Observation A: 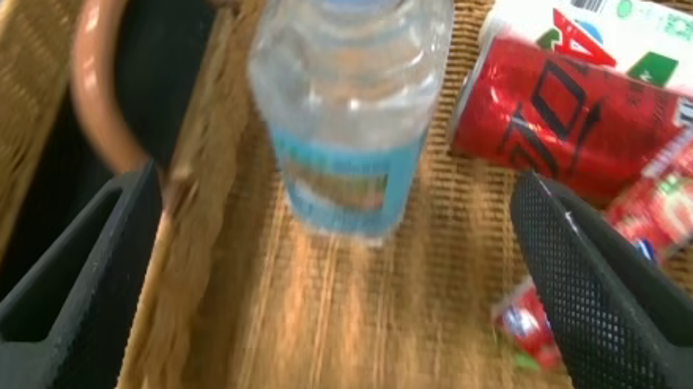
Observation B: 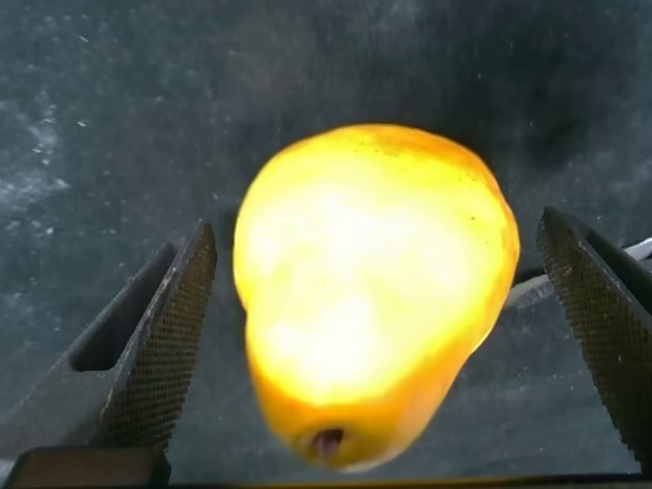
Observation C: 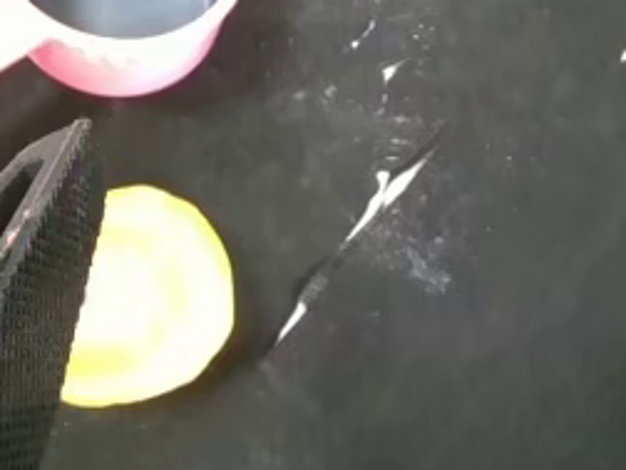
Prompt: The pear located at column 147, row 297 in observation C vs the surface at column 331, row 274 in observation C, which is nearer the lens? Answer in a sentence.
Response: That's the pear located at column 147, row 297 in observation C.

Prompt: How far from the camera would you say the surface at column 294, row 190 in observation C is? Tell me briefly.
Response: About 12.5 inches.

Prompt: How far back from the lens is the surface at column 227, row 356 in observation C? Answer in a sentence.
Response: The camera is 11.7 inches from the surface at column 227, row 356 in observation C.

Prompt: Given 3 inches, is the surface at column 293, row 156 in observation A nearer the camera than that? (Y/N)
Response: N

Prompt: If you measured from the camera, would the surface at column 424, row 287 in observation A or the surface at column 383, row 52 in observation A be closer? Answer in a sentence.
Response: It's the surface at column 383, row 52 in observation A.

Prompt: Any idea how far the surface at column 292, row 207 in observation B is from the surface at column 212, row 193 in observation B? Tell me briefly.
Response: Around 2.2 inches.

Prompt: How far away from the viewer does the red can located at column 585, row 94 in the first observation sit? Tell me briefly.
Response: Around 9.1 inches.

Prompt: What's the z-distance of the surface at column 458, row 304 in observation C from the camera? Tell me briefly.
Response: 12.8 inches or so.

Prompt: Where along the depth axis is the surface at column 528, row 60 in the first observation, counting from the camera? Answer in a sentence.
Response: The camera is 9.4 inches from the surface at column 528, row 60 in the first observation.

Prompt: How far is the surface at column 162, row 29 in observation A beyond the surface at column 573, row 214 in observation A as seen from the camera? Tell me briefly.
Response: 8.3 inches.

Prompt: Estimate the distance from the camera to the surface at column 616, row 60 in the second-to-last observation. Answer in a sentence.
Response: It's about 4.7 inches away.

